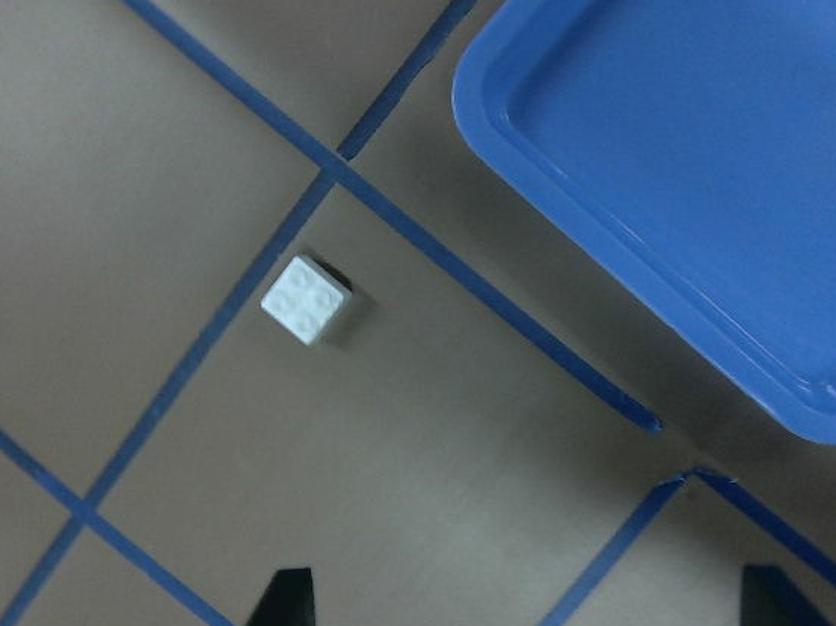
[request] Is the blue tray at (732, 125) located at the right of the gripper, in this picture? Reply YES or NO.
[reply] YES
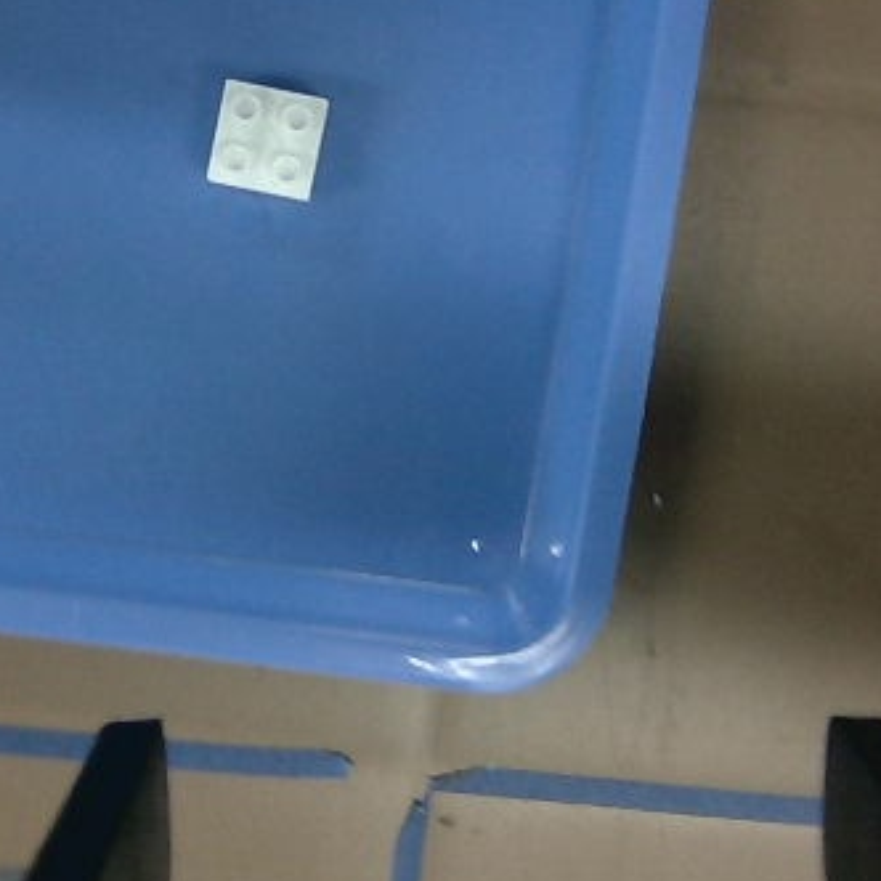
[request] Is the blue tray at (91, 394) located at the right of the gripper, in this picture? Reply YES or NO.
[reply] NO
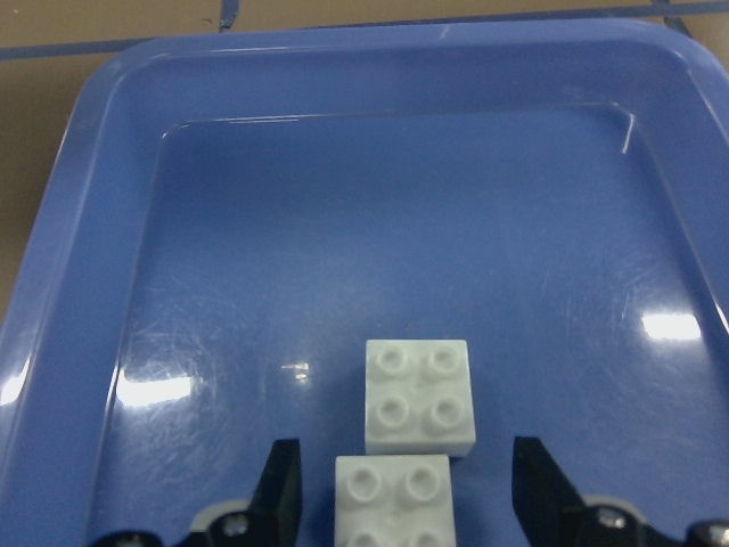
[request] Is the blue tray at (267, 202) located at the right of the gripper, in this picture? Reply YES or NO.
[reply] NO
